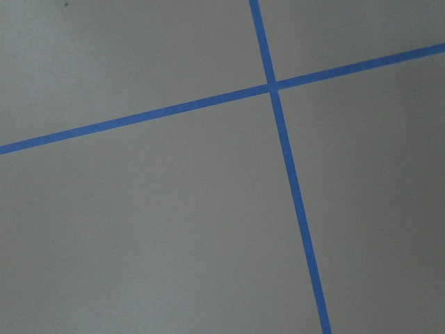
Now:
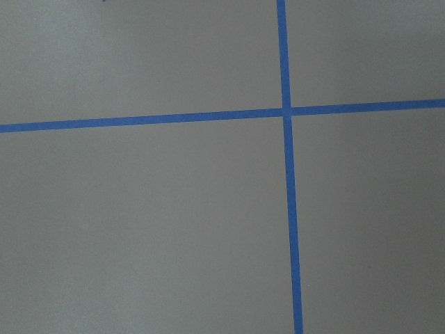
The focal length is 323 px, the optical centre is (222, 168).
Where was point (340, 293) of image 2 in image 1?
[356, 261]
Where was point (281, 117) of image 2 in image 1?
[267, 94]
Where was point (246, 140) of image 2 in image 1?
[236, 123]
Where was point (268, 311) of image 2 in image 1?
[287, 291]
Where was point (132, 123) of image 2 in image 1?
[117, 125]
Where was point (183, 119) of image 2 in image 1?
[169, 112]
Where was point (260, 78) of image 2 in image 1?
[239, 57]
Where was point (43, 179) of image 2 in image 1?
[37, 198]
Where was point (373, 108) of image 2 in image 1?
[359, 68]
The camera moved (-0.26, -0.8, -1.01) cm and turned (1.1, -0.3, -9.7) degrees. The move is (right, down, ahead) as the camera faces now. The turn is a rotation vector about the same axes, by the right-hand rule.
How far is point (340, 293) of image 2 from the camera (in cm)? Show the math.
In image 1: (356, 261)
Lens distortion: small
Without the rotation = (356, 261) rotated by (-1.1, 0.3, 9.7) degrees = (341, 290)
Disparity in y = 290 - 293 = -3 px, too small to triangulate
Estimated depth ≈ 37.3 cm
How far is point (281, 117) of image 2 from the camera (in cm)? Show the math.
In image 1: (267, 94)
Lens distortion: small
Without the rotation = (267, 94) rotated by (-1.1, 0.3, 9.7) degrees = (280, 109)
Disparity in y = 109 - 117 = -8 px, too small to triangulate
Estimated depth ≈ 38.1 cm
